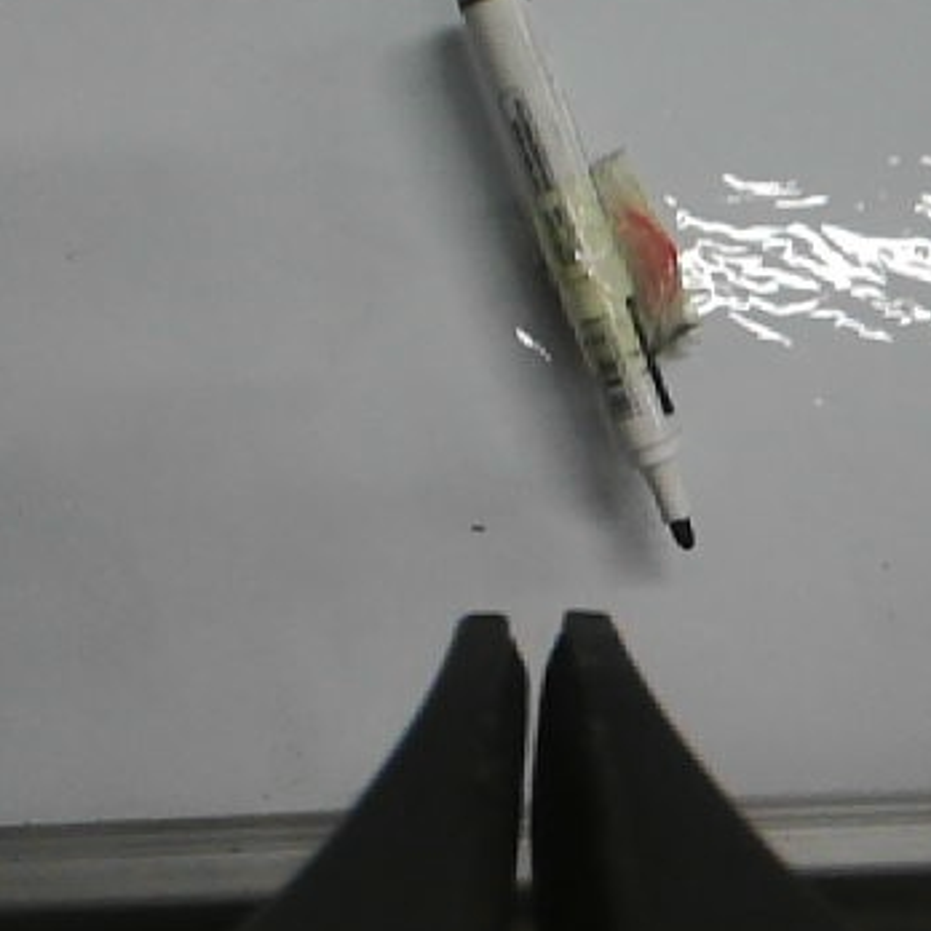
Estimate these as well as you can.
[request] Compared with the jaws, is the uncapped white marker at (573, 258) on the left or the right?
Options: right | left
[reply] right
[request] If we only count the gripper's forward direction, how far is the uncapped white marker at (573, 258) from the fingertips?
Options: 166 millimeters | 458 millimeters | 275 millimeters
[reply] 166 millimeters
